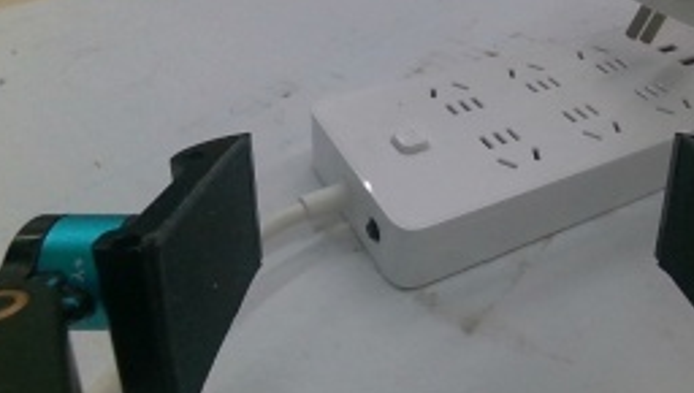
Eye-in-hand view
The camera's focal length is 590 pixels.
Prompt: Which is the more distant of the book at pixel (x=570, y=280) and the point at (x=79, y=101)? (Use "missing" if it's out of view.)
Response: missing

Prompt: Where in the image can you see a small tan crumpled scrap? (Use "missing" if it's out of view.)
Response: missing

Prompt: I want to know how far the strip at pixel (x=538, y=147) is from the camera. (Unit: cm) Leave out the unit. (Use "missing" if it's out of view.)
Response: 22

